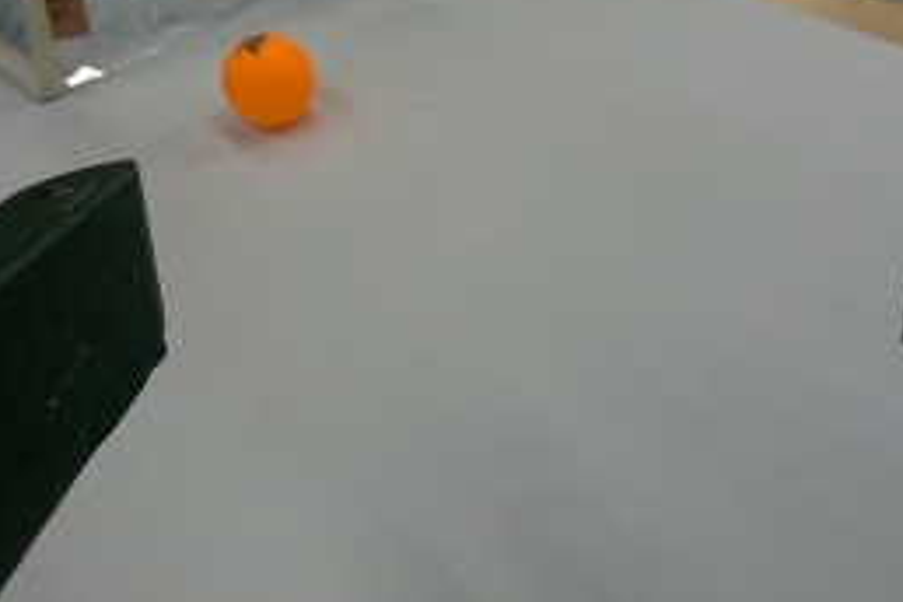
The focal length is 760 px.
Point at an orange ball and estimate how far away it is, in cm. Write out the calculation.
Position in the image: (264, 68)
Edges: (236, 47), (303, 114)
Span in pixels = √((303 − 236)² + (114 − 47)²) = 95 px
Actual span ≈ 3.9 cm
Distance from the camera = focal length × actual span / span in pixels = 760 × 3.9 / 95 = 31.2 cm
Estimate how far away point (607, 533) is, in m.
0.19
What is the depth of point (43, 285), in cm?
6.7
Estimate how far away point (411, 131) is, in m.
0.34
